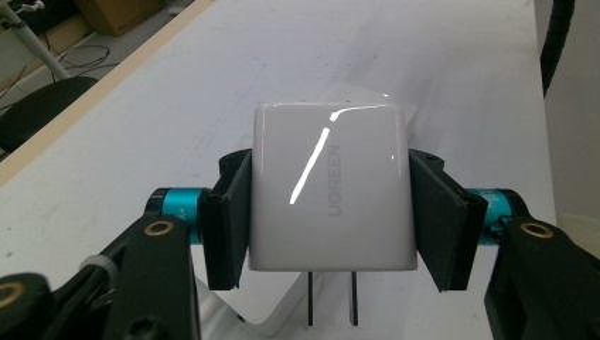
<question>ok so point x=78, y=173 and the white UGREEN charger at pixel x=331, y=187, which one is further away from the camera in this shot</question>
<answer>point x=78, y=173</answer>
<question>Need depth of point x=399, y=46 from the camera. (in m) Leave out the unit.</question>
<answer>0.379</answer>
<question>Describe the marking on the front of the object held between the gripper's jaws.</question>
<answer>It has the word "UGREEN" in faint grey letters running sideways up its glossy face.</answer>
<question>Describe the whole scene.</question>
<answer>A black gripper with teal parts holds a glossy white plug-in charger above a white table. A flat white object with a rounded corner lies on the table beneath it. Some dark cables and a round black object are visible on the floor in the background.</answer>
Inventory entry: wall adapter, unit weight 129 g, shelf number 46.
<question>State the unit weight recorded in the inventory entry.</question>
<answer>129 g</answer>
<question>Point x=98, y=172 further away than point x=263, y=279?</question>
<answer>yes</answer>
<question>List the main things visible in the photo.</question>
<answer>Charger, black gripper, white table, cables</answer>
<question>Need to know the nearer one: point x=225, y=318 or point x=105, y=54.</question>
<answer>point x=225, y=318</answer>
